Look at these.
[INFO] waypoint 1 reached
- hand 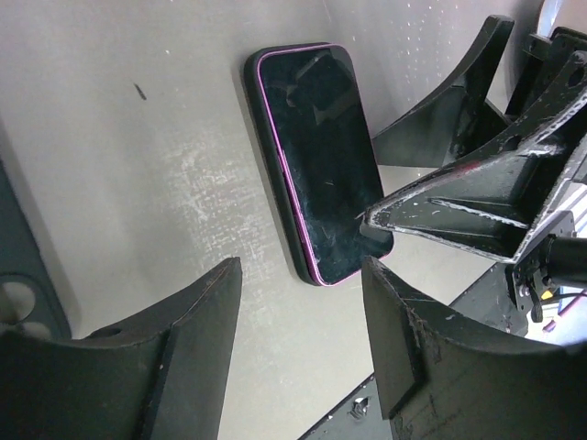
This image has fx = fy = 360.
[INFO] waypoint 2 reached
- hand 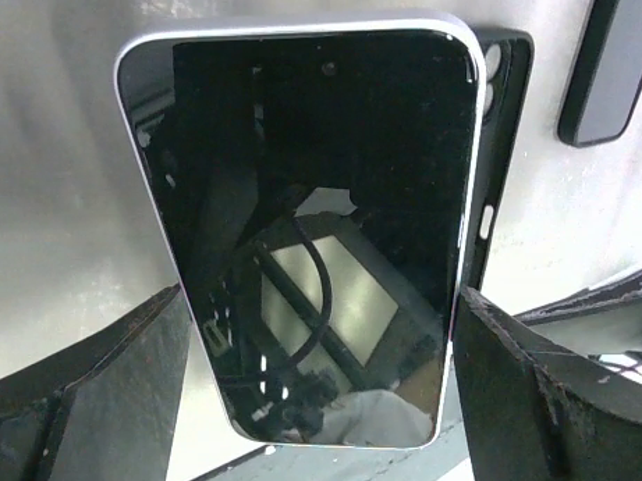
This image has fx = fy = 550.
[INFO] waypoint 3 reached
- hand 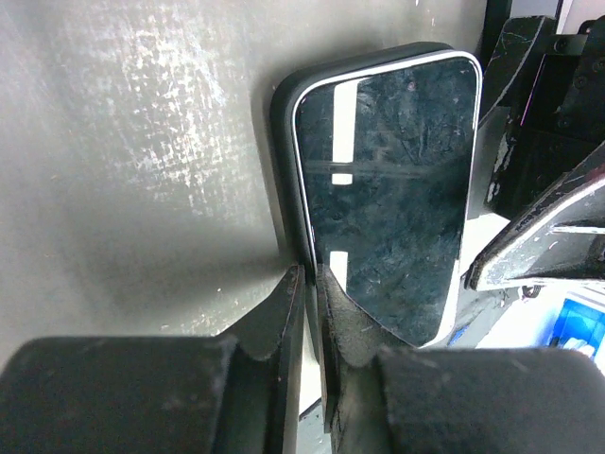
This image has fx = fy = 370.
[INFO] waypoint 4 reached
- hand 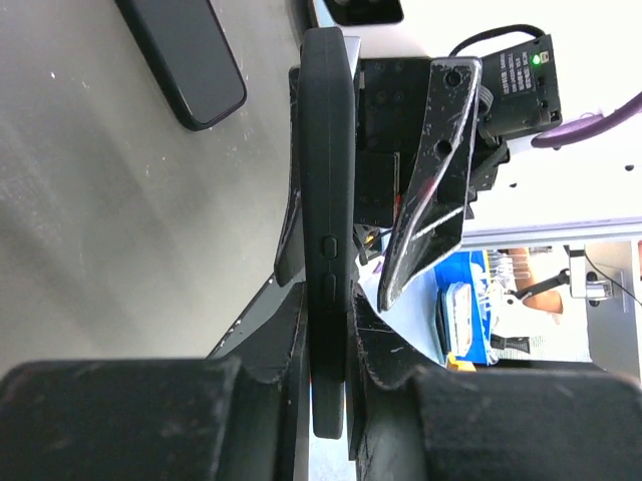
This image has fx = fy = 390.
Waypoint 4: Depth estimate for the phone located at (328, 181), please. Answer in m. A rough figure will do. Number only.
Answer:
0.09
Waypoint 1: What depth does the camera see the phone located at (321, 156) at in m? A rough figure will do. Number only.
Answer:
0.23
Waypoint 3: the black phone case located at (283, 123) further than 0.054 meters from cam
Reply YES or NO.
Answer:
YES
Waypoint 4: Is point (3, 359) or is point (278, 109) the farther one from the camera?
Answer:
point (278, 109)
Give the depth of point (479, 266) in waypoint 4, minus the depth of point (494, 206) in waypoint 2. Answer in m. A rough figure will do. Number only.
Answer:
0.74
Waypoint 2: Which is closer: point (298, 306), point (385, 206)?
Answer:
point (385, 206)
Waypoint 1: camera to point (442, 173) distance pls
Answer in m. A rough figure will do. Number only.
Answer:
0.18
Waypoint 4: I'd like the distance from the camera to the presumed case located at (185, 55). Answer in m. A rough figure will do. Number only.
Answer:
0.26
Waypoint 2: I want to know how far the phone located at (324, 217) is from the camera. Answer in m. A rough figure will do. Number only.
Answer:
0.12
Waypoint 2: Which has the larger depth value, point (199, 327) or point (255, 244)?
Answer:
point (199, 327)
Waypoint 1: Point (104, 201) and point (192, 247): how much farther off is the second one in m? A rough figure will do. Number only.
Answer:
0.03
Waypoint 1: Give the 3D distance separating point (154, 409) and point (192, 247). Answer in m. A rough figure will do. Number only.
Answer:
0.14
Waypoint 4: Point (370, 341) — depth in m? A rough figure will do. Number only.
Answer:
0.09
